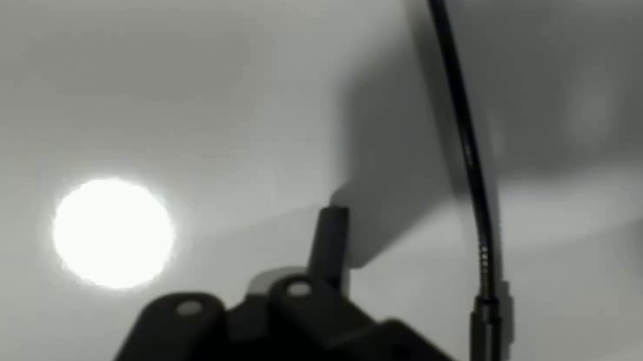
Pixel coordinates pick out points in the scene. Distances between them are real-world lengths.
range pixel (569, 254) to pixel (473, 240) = 2.6 cm.
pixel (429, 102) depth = 15.5 cm.
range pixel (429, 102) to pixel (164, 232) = 7.9 cm.
